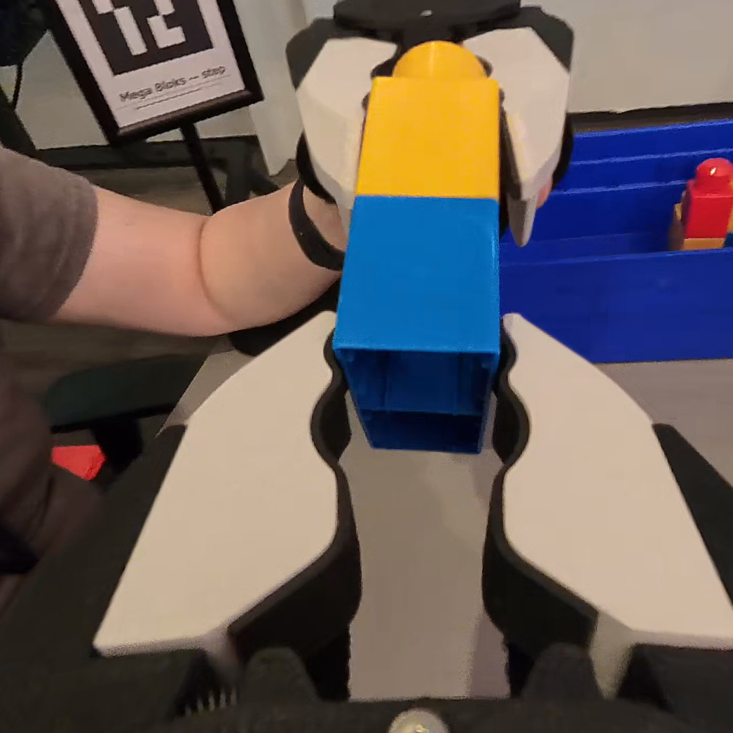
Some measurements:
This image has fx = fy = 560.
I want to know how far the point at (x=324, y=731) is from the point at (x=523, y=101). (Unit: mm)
150
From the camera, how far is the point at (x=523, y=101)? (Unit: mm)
148
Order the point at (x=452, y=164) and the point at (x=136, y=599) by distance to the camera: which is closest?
point at (x=136, y=599)
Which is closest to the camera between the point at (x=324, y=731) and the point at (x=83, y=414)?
point at (x=324, y=731)
